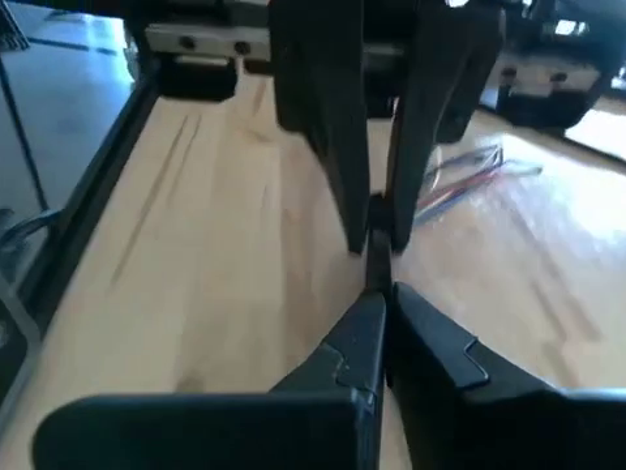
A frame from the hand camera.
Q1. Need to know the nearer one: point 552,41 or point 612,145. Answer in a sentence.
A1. Point 552,41 is closer to the camera.

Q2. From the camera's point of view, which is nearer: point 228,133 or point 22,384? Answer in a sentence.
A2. That would be point 22,384.

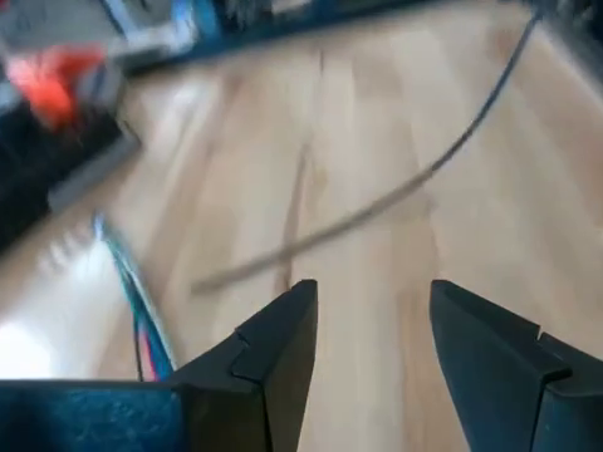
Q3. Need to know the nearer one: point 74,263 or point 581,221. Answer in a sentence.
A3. Point 581,221 is closer to the camera.

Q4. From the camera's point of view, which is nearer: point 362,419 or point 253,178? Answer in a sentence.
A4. That would be point 362,419.

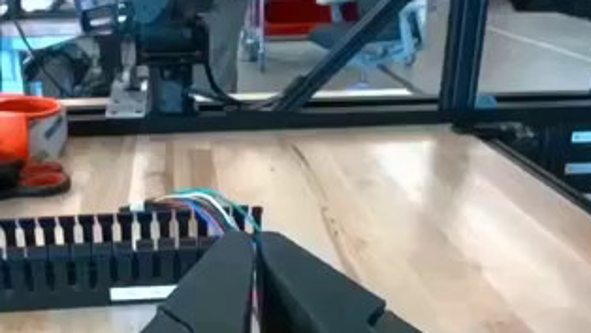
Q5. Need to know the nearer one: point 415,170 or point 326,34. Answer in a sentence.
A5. Point 415,170 is closer to the camera.

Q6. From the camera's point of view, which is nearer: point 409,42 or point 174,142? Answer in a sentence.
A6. That would be point 174,142.

